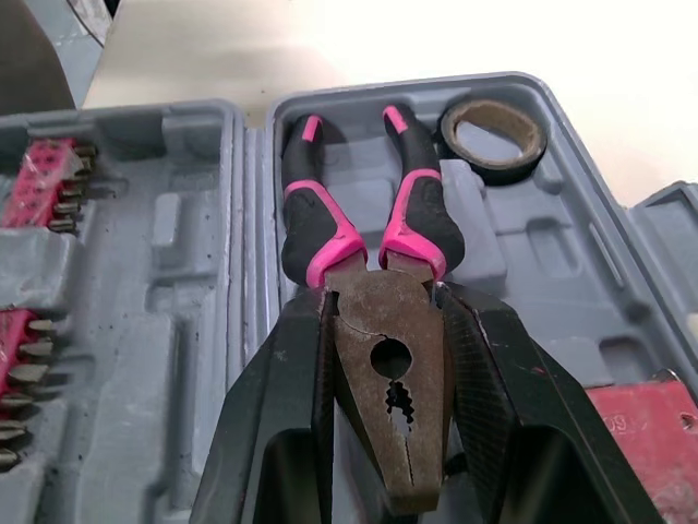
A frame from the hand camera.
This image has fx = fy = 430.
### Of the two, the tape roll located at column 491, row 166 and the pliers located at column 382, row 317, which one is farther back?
tape roll

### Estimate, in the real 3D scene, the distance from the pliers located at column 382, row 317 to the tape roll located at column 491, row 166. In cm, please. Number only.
10.5

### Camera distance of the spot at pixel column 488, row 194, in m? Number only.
0.169

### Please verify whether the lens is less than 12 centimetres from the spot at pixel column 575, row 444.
yes

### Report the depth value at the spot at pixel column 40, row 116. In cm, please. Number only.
17.4

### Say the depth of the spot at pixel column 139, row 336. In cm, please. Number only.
12.9

